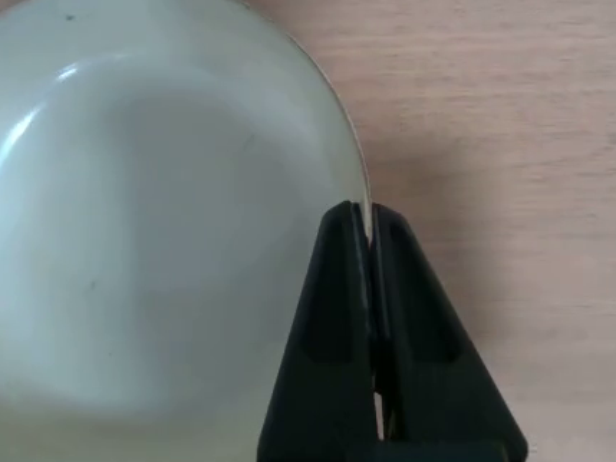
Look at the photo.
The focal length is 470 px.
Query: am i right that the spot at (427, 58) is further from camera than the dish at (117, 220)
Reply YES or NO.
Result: NO
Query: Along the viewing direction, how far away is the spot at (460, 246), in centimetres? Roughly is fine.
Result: 13 centimetres
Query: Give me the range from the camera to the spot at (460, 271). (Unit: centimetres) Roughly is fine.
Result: 13 centimetres
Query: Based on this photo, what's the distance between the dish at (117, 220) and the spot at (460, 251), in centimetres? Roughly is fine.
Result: 11 centimetres
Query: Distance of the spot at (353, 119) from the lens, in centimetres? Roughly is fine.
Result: 14 centimetres
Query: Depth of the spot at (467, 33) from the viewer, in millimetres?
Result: 134 millimetres
